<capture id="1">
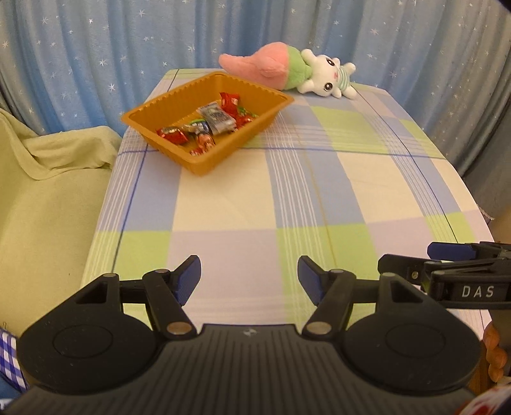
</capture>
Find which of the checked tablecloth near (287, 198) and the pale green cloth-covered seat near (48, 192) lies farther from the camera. The pale green cloth-covered seat, by depth.
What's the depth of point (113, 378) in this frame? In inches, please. 1.4 inches.
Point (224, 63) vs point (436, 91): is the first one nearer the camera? Yep
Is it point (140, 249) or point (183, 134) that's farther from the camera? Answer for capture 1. Point (183, 134) is deeper.
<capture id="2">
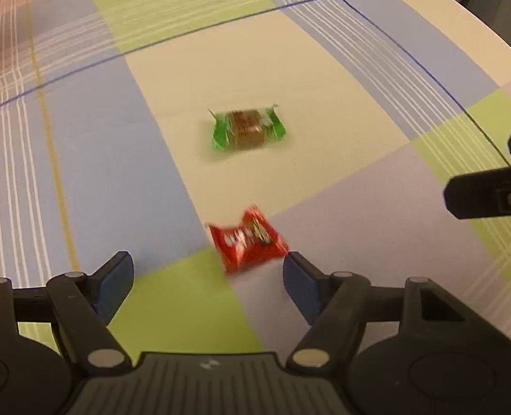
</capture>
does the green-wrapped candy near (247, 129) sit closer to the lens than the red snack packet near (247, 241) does Nope
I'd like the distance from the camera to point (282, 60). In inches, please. Close to 9.6 inches.
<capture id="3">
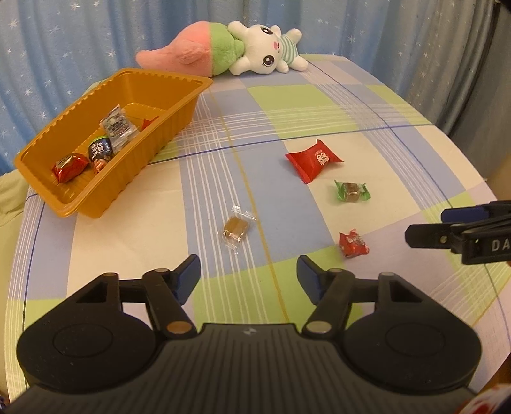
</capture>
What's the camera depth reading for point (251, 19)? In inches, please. It's 21.3 inches away.
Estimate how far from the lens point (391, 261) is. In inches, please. 8.6 inches from the camera.
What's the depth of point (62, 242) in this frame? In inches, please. Maybe 8.7 inches.
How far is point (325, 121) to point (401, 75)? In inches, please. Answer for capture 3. Roughly 27.5 inches.
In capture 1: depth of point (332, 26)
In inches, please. Point (332, 26) sits about 25.4 inches away.
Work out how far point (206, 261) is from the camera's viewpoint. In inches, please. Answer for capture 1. Maybe 11.5 inches.
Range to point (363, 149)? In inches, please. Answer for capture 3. That's 12.9 inches.
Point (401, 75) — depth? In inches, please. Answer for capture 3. The depth is 28.1 inches.
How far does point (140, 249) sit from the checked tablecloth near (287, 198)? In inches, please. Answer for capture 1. Close to 9.0 inches.
